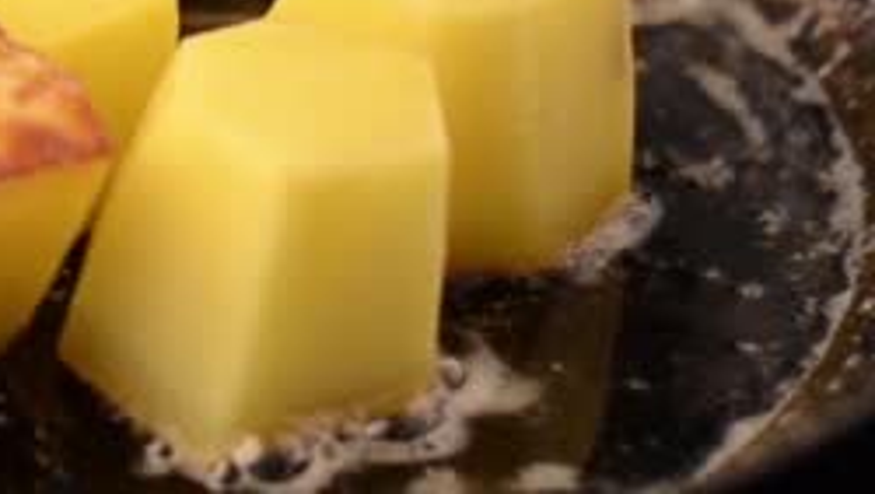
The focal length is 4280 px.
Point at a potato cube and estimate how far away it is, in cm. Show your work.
Pixel: (267, 239)
Endpoints: (166, 436), (369, 47)
Size in the image = √((369 - 166)² + (436 - 47)²) = 439 px
True size ≈ 4.7 cm
Depth = focal length · true size / size in the image = 4280 · 4.7 / 439 = 45.8 cm
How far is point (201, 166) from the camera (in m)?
0.45
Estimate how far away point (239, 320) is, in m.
0.45
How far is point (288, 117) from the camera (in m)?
0.45
